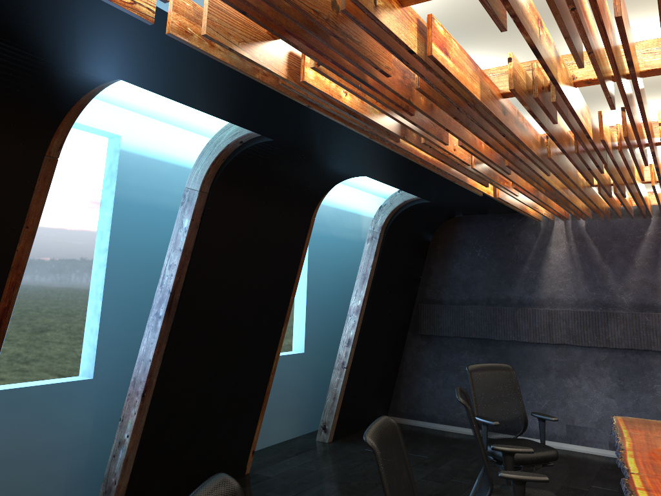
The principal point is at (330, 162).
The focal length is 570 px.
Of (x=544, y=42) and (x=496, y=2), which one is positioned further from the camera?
(x=544, y=42)

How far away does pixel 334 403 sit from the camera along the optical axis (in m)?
7.25

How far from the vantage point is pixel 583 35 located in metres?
2.31

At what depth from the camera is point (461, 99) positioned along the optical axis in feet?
10.2

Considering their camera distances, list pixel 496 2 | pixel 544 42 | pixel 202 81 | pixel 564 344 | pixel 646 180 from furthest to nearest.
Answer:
pixel 564 344 > pixel 646 180 > pixel 202 81 > pixel 544 42 > pixel 496 2

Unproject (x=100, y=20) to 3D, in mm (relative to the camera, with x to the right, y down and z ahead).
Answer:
(-1051, -651, 2585)

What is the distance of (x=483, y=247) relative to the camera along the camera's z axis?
8326mm

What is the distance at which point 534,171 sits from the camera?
15.9ft

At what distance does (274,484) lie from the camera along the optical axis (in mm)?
5574

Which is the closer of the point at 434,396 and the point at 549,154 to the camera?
the point at 549,154

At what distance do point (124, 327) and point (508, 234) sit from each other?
536 cm

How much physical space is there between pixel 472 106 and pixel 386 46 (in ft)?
3.10

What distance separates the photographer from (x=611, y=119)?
5.43 m

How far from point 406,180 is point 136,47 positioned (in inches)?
143

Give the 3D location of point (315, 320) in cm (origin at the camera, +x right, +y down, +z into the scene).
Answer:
(-21, 223, 806)

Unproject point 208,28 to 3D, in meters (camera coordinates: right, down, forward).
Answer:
(-0.52, -0.58, 2.42)

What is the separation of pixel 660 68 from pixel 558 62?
2.11ft

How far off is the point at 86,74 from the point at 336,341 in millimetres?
6297

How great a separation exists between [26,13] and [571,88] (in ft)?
9.24

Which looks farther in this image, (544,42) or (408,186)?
(408,186)

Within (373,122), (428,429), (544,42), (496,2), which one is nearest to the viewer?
(496,2)

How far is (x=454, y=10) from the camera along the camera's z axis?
11.3 ft

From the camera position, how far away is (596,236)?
24.8 feet
